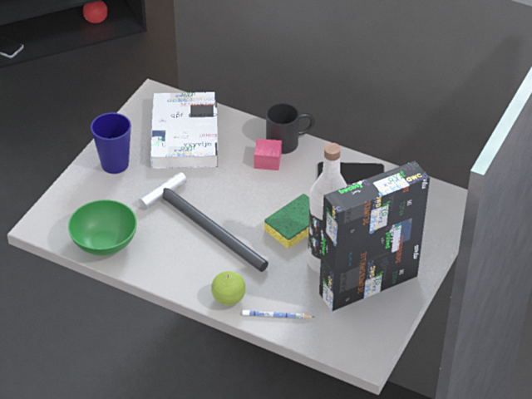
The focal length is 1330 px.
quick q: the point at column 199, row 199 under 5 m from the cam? Yes.
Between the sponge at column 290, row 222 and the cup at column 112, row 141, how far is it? 0.40 m.
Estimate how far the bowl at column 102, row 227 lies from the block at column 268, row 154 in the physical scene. 0.38 m.
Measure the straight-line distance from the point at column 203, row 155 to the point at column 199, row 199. 0.10 m.
